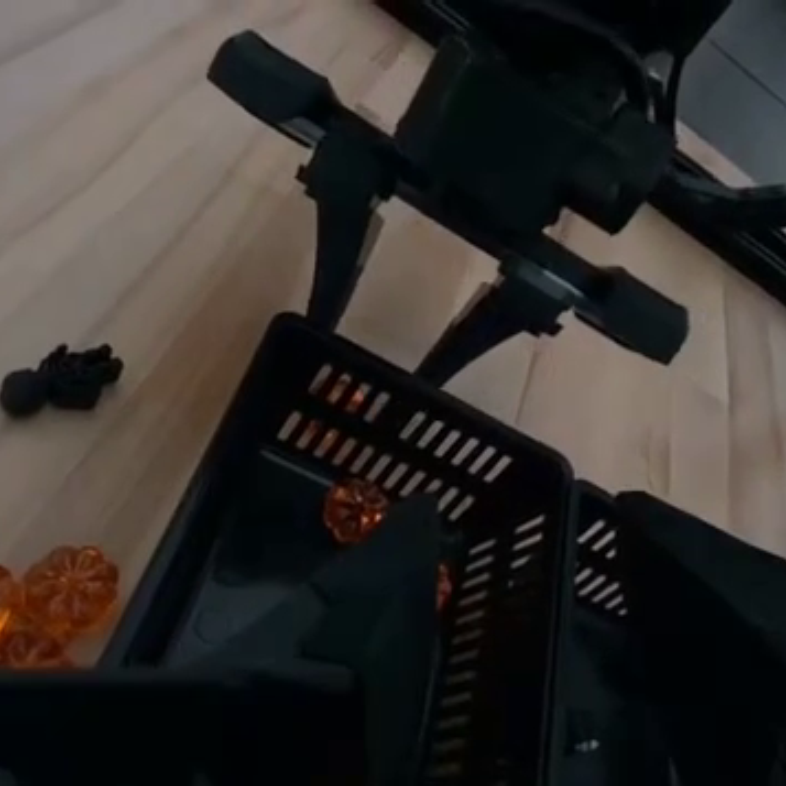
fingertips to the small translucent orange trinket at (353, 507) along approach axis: 5.0 in
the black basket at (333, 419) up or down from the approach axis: down
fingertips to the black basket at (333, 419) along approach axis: 5.0 in
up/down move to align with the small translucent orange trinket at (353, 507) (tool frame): down: 2.6 in
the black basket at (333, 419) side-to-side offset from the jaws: left: 2.3 in
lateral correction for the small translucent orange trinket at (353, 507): left
